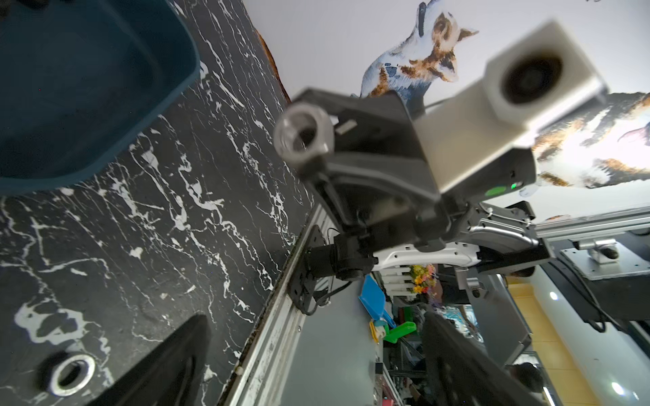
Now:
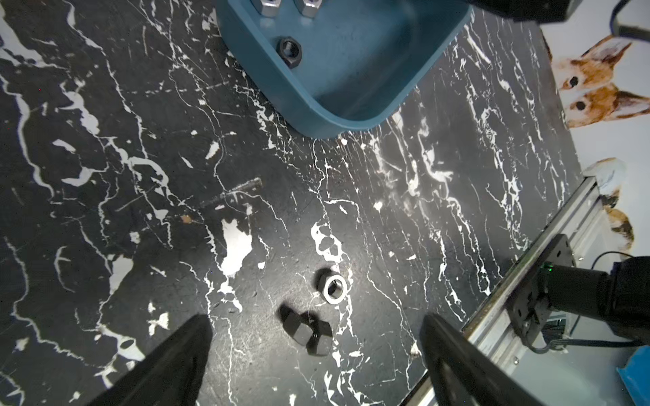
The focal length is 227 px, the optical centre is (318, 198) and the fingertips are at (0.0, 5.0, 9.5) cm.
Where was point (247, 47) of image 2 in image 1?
out of view
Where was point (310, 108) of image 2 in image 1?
out of view
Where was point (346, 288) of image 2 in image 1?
[94, 364]
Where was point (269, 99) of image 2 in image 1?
out of view
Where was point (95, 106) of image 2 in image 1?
out of view
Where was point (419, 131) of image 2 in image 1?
[180, 167]
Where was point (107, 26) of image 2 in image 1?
out of view
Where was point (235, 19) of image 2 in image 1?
out of view
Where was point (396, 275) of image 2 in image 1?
[174, 314]
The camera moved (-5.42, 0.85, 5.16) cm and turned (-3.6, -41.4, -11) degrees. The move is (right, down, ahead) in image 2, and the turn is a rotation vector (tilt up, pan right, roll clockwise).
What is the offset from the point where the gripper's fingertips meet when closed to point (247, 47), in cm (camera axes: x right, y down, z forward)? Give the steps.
In image 1: out of view, so can't triangulate
Estimated depth ≈ 15.3 cm
Right of the camera ≈ -4.7 cm
Down from the camera ≈ -9.5 cm
Offset = (right, down, depth) − fingertips = (-4.7, -9.5, 15.3) − (0.0, 5.0, 9.5) = (-4.7, -14.5, 5.8) cm
Would closing now pinch that exact spot? no
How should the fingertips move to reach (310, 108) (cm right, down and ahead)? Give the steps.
In image 1: out of view, so can't triangulate
Estimated depth ≈ 14.7 cm
Right of the camera ≈ -0.5 cm
Down from the camera ≈ -5.4 cm
Offset = (right, down, depth) − fingertips = (-0.5, -5.4, 14.7) − (0.0, 5.0, 9.5) = (-0.5, -10.4, 5.2) cm
Would closing now pinch that exact spot? no
